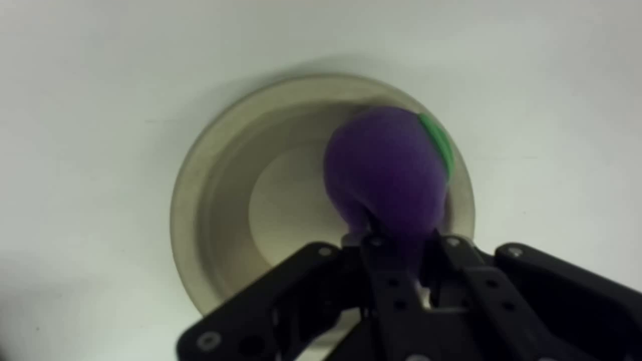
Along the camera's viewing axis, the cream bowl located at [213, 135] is 0.200 metres out.
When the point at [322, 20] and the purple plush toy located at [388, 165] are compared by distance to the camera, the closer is the purple plush toy located at [388, 165].
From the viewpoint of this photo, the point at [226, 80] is 0.207 metres away.
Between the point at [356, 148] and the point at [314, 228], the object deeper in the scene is the point at [314, 228].
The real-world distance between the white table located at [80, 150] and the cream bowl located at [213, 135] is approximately 0.079 metres.
